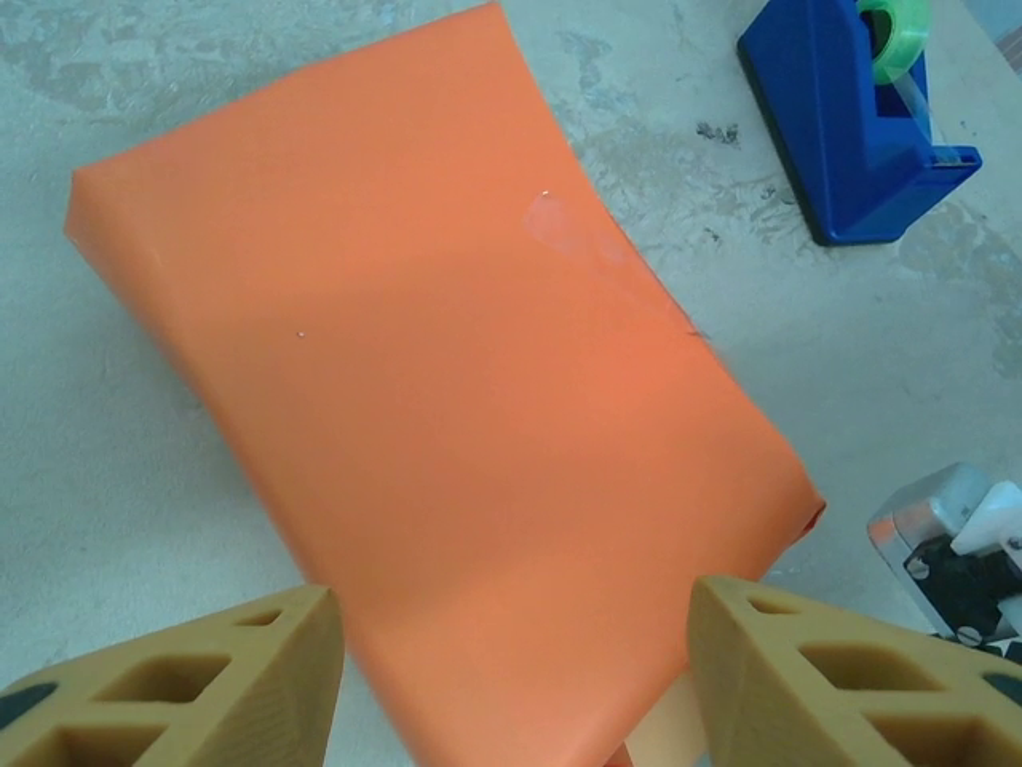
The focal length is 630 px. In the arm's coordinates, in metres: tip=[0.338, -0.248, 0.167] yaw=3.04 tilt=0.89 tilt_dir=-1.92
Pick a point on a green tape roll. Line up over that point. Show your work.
Green tape roll: pixel (899, 23)
Going straight down, the gripper lands at: (421, 620)
Offset right in the image ≈ 0.227 m
Offset up in the image ≈ 0.289 m
Image right, in the arm's axes = (cos(yaw), sin(yaw)) = (cos(3.04), sin(3.04)) = (-0.995, 0.101)
Image up, in the arm's axes = (-sin(yaw), cos(yaw)) = (-0.101, -0.995)
Move = offset right × image right + offset up × image up = 0.227 × (-0.995, 0.101) + 0.289 × (-0.101, -0.995) = (-0.255, -0.265) m
New position = tip + move = (0.338, -0.248) + (-0.255, -0.265) = (0.083, -0.513) m
Distance to move = √((-0.255)² + (-0.265)²) = 0.368 m
Lined up before moving (within 0.02 m)? 0.368 ≥ 0.02, so no
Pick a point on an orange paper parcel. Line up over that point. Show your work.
Orange paper parcel: pixel (491, 440)
Going straight down, the gripper lands at: (421, 620)
Offset right in the image ≈ 0.017 m
Offset up in the image ≈ 0.050 m
Image right, in the arm's axes = (cos(yaw), sin(yaw)) = (cos(3.04), sin(3.04)) = (-0.995, 0.101)
Image up, in the arm's axes = (-sin(yaw), cos(yaw)) = (-0.101, -0.995)
Move = offset right × image right + offset up × image up = 0.017 × (-0.995, 0.101) + 0.050 × (-0.101, -0.995) = (-0.022, -0.048) m
New position = tip + move = (0.338, -0.248) + (-0.022, -0.048) = (0.316, -0.296) m
Distance to move = √((-0.022)² + (-0.048)²) = 0.053 m
Lined up before moving (within 0.02 m)? 0.053 ≥ 0.02, so no
